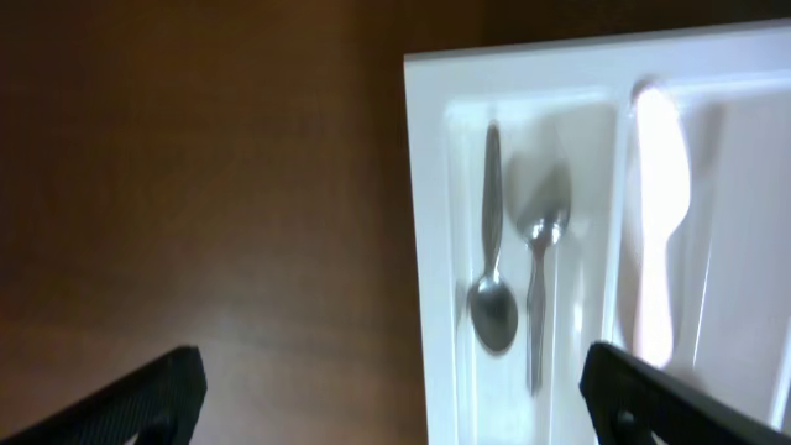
**Question:** How far are the pincers' tips from the spoon @ (x=492, y=302)? (Unit: cm) Answer in JSON.
**Answer:** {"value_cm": 16.6}

**Question:** How far must the end effector move forward until its tips are level with the white plastic utensil? (Unit: cm) Answer in JSON.
**Answer:** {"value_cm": 10.7}

**Question:** Looking at the image, is the white plastic utensil situated on the gripper's left or right? Answer in JSON.
**Answer:** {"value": "right"}

**Question:** Find how much the white plastic utensil is above or below the end effector axis, per the wrist camera. (Unit: cm) Answer in JSON. Positive means up.
**Answer:** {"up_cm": 2.9}

